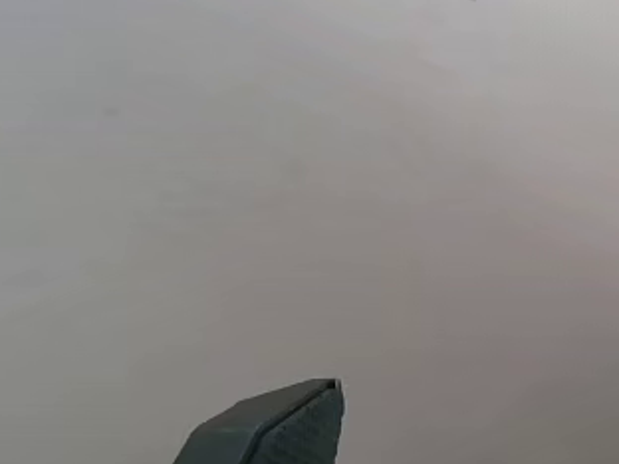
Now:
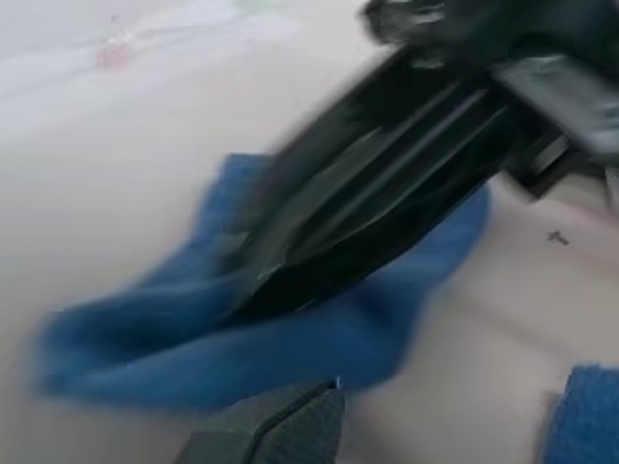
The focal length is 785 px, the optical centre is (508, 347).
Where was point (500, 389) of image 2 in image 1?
[492, 91]
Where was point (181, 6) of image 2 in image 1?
out of view
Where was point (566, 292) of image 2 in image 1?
[617, 21]
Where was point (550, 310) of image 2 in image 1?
[589, 33]
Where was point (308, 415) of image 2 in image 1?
on the gripper
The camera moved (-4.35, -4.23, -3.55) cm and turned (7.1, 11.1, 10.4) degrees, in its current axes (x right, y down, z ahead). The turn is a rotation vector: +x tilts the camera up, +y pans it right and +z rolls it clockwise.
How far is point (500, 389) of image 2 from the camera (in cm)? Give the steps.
In image 1: (492, 91)
Lens distortion: small
Corrected for the turn = (492, 91) rotated by (-7.1, -11.1, -10.4) degrees = (303, 210)
Parallax in x = 303 − 500 = -197 px
Pixels from centre = 303 − 508 = -205 px
Depth = (focal length × move right − pixels from centre × move ahead) ÷ parallax = (785 × (-4.35) − (-205) × (-3.55)) ÷ (-197) = (-3414.75 − 727.75) ÷ (-197) = -4142.5 ÷ (-197) = 21.0 cm
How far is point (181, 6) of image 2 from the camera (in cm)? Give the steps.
In image 1: out of view, so can't triangulate
Depth by eye ≈ 36.6 cm
